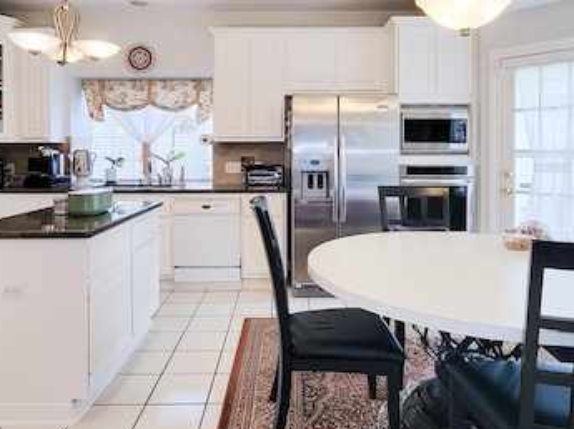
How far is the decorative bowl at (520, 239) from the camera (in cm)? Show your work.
Edges: (502, 234), (534, 240)
Actual span ≈ 13.9 cm
Apparent span = sqrt((534 - 502)^2 + (240 - 234)^2) = 33 px
Focal length ≈ 440 px
Distance = focal length * actual span / apparent span = 440 * 13.9 / 33 = 185.3 cm
